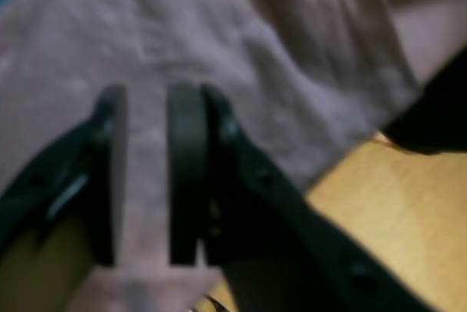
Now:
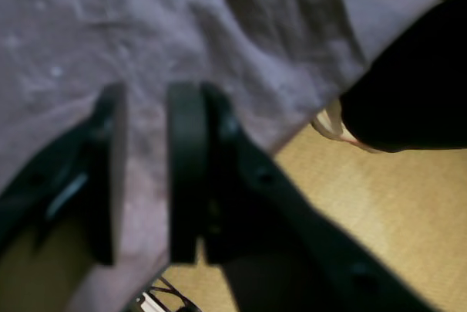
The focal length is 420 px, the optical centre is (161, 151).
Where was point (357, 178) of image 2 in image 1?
[392, 179]
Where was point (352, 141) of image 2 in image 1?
[387, 144]
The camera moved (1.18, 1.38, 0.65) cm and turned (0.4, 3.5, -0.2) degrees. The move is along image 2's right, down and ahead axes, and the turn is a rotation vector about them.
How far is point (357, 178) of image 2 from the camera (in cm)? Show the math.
Match in image 1: (392, 179)
Lens distortion: small
Without the rotation = (392, 179) rotated by (-0.4, -3.5, 0.2) degrees = (360, 182)
Shift in y = 182 - 178 = 4 px, too small to triangulate
Estimated depth ~ 115.9 cm
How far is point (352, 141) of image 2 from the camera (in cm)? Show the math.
Match in image 1: (387, 144)
Lens distortion: small
Without the rotation = (387, 144) rotated by (-0.4, -3.5, 0.2) degrees = (355, 148)
Shift in y = 148 - 141 = 7 px, too small to triangulate
Estimated depth ~ 113.3 cm
